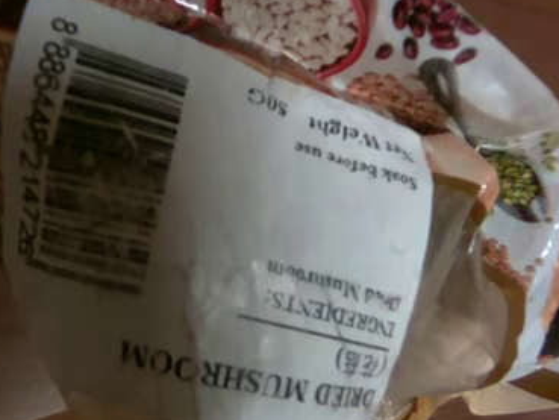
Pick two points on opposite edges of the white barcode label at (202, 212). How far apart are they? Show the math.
True span: about 4.8 cm
Edges: (138, 412), (249, 67)
Apparent span = sqrt((249 - 138)^2 + (412 - 67)^2) = 362 px
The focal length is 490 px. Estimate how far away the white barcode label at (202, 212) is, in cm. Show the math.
Distance = focal length * true span / apparent span = 490 * 4.8 / 362 = 6.5 cm
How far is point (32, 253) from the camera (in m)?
0.067
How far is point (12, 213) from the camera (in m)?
0.067
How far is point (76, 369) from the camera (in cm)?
6.7
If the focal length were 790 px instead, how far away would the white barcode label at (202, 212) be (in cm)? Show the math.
Distance = focal length * true span / apparent span = 790 * 4.8 / 362 = 10.5 cm
